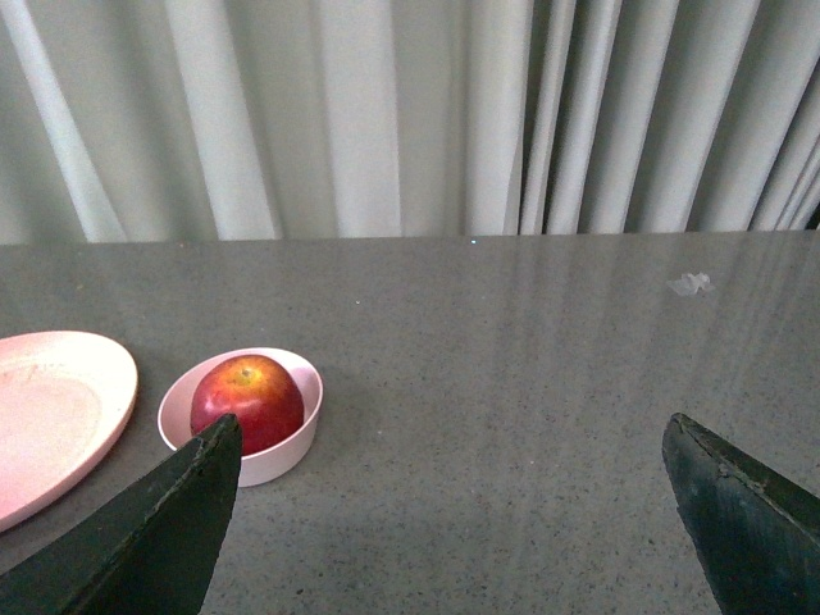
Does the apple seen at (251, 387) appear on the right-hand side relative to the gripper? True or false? false
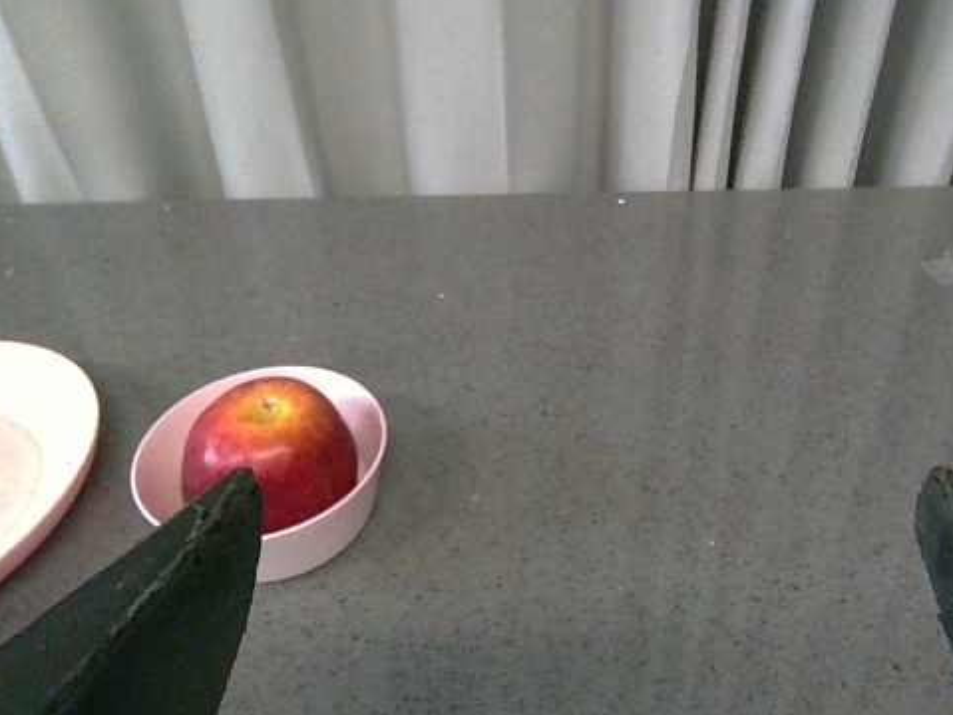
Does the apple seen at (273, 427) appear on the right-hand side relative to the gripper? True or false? false
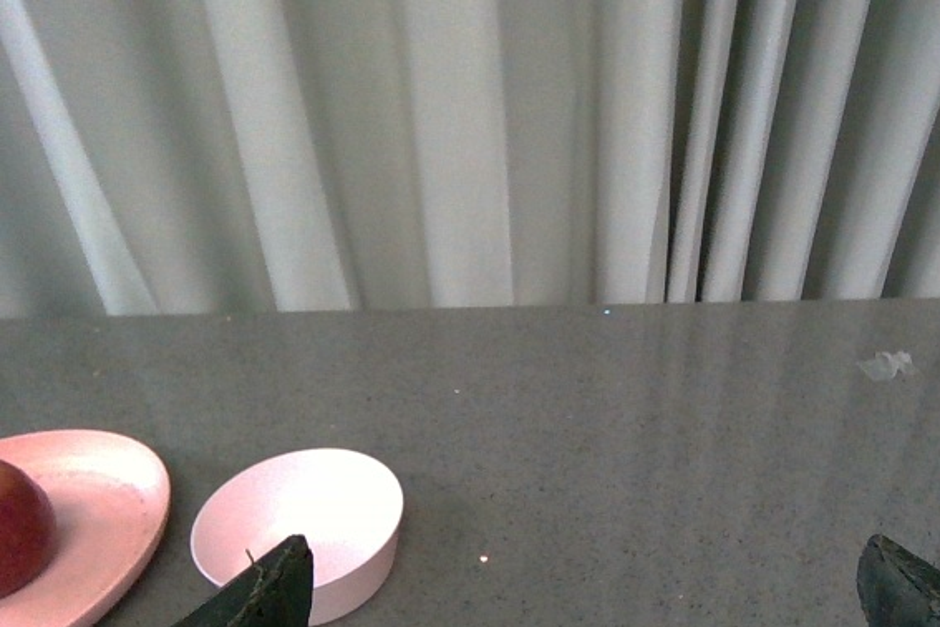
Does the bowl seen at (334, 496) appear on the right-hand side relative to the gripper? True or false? false
